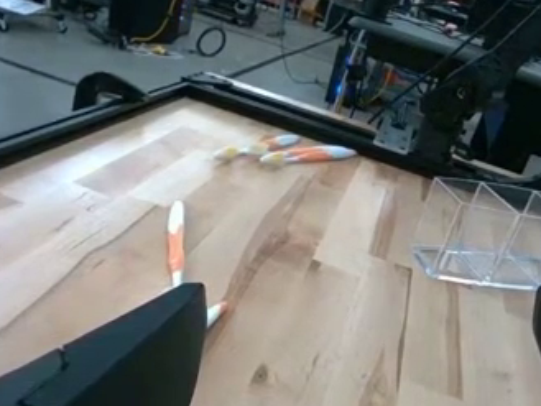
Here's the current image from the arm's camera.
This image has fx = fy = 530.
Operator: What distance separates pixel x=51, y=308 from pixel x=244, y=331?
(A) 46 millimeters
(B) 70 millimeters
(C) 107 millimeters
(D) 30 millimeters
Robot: (C)
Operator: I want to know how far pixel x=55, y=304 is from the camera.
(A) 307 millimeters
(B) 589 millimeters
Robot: (A)
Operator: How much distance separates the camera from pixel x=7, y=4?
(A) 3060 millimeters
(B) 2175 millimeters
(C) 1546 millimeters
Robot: (A)
